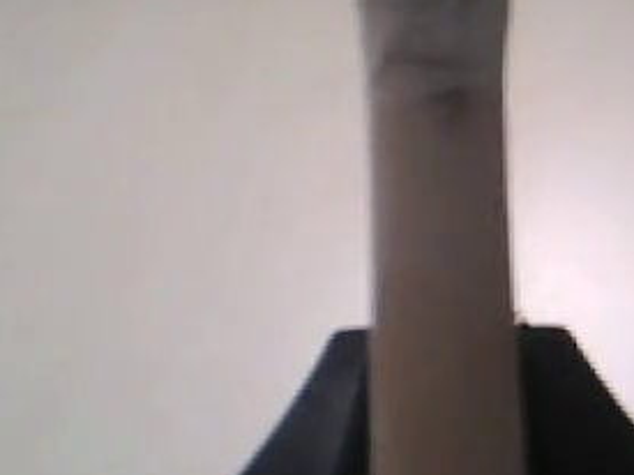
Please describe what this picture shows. The picture shows a blurry, long brownish-grey object extending from the top edge to the bottom edge, with dark shapes on either side of its lower part and a pale surface behind it.
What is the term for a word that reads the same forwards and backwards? Such a word is called a palindrome.
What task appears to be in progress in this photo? Possibly holding or manipulating a long object
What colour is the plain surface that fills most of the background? The background surface is a pale off-white with a slight pinkish tint.
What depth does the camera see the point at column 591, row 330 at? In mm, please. 483
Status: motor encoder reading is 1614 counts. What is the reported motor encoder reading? 1614 counts
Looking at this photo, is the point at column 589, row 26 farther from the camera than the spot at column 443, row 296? yes
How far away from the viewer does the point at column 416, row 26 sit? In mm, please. 92
